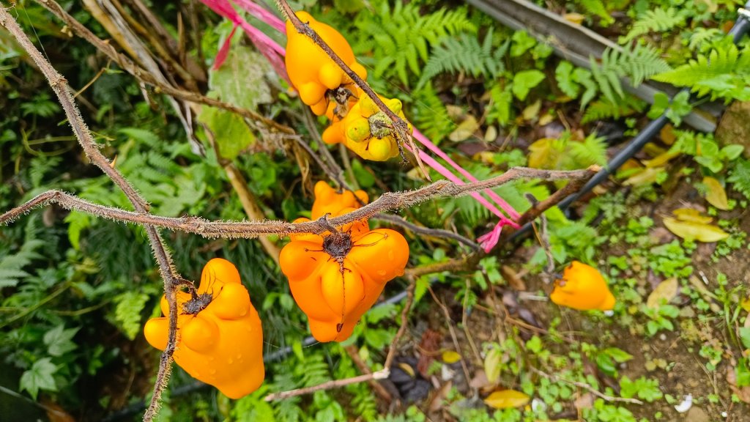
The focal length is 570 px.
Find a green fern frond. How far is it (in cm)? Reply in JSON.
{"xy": [464, 58], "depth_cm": 61.1}
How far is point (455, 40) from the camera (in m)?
0.618
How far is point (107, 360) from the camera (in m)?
0.709
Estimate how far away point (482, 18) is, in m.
0.633
